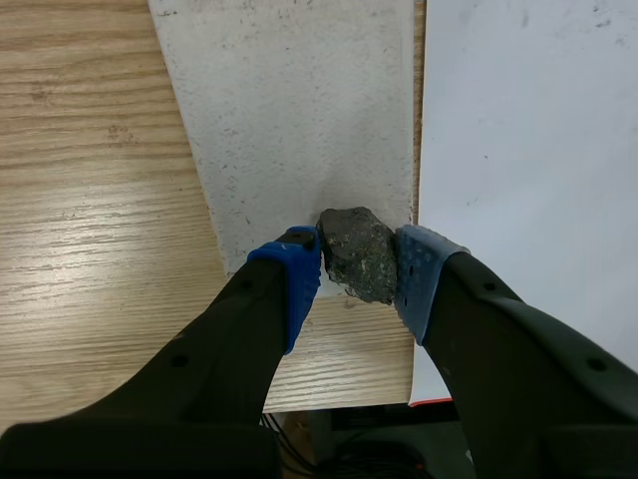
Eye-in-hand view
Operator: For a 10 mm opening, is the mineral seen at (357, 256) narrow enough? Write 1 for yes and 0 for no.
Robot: 0
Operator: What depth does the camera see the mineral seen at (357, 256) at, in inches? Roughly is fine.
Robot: About 5 in from the camera.
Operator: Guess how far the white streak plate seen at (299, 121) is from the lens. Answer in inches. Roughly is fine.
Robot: Estimated at 4 in.
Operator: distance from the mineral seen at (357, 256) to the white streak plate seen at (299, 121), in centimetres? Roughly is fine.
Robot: I get 4 cm.
